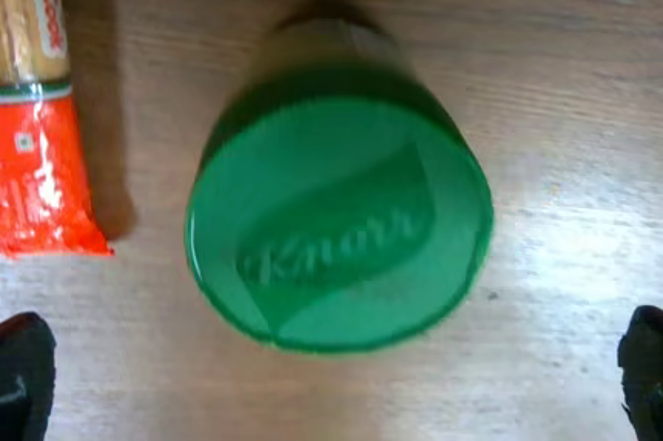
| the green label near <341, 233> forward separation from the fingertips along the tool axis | 2 centimeters |
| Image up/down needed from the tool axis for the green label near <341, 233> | up |
